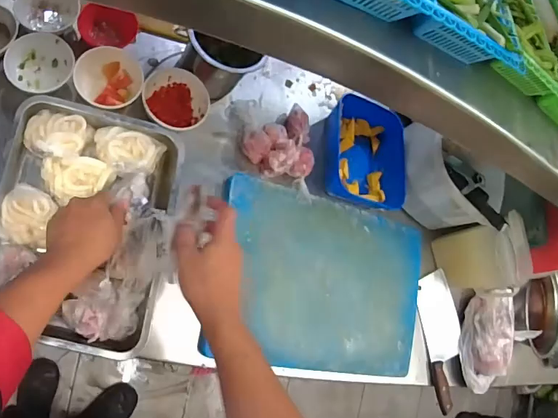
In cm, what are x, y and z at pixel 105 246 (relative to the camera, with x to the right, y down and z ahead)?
(-20.2, 4.4, 49.6)

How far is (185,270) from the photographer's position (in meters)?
0.486

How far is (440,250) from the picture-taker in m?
0.985

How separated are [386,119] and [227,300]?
57.8 centimetres

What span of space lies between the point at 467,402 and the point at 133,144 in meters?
2.262

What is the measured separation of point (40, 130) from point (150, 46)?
0.267 meters

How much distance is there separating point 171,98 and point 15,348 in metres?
0.496

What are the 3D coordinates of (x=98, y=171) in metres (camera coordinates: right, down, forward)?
(-0.257, -0.055, 0.605)

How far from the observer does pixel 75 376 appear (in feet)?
4.185

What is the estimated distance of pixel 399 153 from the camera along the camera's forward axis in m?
0.893

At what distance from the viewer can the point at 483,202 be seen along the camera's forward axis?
2.530 ft

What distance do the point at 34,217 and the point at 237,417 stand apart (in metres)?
0.370

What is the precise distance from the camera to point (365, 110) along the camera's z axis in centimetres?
88.7

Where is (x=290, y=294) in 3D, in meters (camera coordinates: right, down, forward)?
(0.023, 0.143, 0.754)

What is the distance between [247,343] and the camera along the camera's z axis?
0.449 meters

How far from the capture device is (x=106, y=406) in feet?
3.923

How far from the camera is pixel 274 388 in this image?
438 millimetres
